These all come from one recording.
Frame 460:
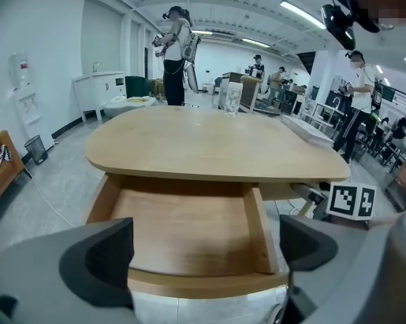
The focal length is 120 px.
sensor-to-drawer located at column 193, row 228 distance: 9 inches.
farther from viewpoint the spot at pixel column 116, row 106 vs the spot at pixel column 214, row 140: The spot at pixel column 116, row 106.
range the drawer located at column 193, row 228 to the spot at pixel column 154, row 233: 3 inches.
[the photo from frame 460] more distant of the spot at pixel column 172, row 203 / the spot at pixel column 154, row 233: The spot at pixel column 172, row 203.
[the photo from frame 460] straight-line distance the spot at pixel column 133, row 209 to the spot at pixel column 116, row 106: 72 inches.
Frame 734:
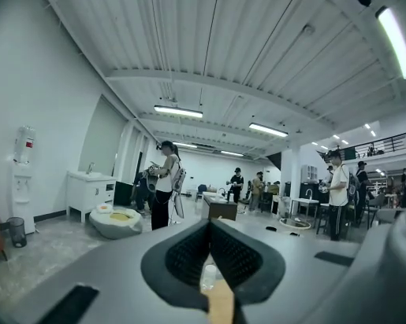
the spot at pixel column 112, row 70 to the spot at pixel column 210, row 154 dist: 176 inches.
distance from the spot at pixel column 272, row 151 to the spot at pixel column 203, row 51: 191 inches.
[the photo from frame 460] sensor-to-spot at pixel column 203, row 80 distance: 192 inches.
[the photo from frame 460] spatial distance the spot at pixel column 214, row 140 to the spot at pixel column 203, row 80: 232 inches.
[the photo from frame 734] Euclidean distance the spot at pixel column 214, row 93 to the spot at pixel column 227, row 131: 66 inches.
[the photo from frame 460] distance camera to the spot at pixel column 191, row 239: 8 inches.
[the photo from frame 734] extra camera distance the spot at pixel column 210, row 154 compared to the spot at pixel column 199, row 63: 146 inches.
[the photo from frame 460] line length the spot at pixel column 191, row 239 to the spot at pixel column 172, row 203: 4 inches.
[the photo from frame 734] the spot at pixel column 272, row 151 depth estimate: 193 inches.
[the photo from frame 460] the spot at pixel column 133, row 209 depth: 10 inches.
